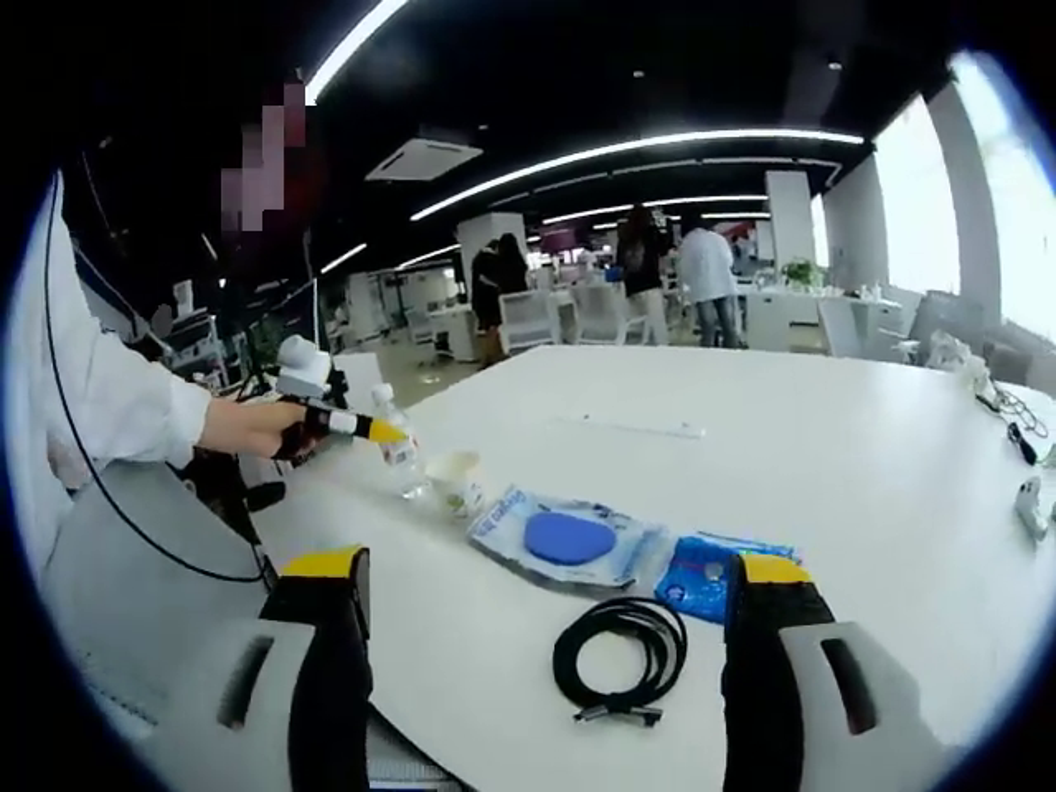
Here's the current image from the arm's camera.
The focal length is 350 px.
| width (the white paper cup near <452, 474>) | 59 mm |
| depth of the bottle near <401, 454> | 470 mm |
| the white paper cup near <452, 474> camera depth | 405 mm |
